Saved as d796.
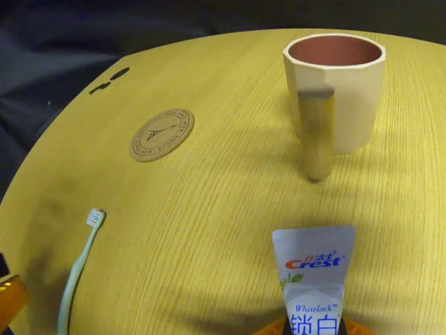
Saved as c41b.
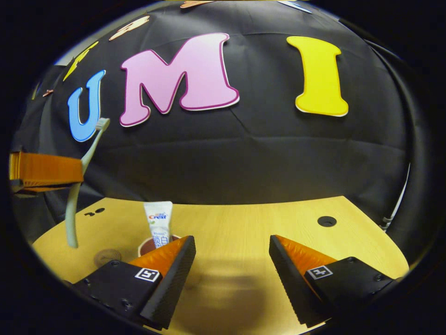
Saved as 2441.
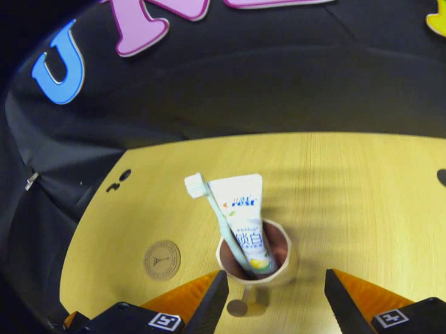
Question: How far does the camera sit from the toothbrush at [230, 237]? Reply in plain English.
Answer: The toothbrush at [230, 237] lies at roughly 170 millimetres from the camera.

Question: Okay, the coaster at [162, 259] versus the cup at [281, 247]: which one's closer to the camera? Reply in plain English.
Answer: Checking the coaster at [162, 259] against the cup at [281, 247], the one with less depth is the cup.

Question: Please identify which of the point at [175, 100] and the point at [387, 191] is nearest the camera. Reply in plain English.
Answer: Between the point at [387, 191] and the point at [175, 100], the nearer to the camera turns out to be the point at [387, 191].

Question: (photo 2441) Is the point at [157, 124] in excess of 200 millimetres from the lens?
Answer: yes

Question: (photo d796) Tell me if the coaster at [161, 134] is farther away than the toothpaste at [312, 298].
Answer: yes

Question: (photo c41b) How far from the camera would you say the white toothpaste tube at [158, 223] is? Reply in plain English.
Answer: The z-distance from the camera to the white toothpaste tube at [158, 223] is 191 millimetres.

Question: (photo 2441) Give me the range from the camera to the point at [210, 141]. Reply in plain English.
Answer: The point at [210, 141] is at a depth of 552 millimetres.

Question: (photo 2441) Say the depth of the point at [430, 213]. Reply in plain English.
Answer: The point at [430, 213] is at a depth of 170 millimetres.

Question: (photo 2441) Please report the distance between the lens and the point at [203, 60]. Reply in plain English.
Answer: From the lens, the point at [203, 60] is about 291 millimetres away.

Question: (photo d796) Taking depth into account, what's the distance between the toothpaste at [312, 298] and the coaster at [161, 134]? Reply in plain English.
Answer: The segment joining the toothpaste at [312, 298] and the coaster at [161, 134] has a length of 277 millimetres.

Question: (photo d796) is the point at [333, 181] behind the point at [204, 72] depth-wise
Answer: no

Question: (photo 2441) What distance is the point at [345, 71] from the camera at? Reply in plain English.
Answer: The image puts the point at [345, 71] at a depth of 233 millimetres.

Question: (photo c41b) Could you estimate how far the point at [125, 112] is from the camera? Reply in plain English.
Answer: From the look of it, the point at [125, 112] is 356 millimetres from the camera.

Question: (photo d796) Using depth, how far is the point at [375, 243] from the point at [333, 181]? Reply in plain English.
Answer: The point at [375, 243] and the point at [333, 181] sit about 69 millimetres from each other.

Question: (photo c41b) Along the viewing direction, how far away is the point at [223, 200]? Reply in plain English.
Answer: The distance between the camera and the point at [223, 200] comes out to 475 millimetres.

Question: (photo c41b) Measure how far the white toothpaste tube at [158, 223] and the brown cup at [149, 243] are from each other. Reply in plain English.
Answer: The straight-line distance between the white toothpaste tube at [158, 223] and the brown cup at [149, 243] is 49 millimetres.

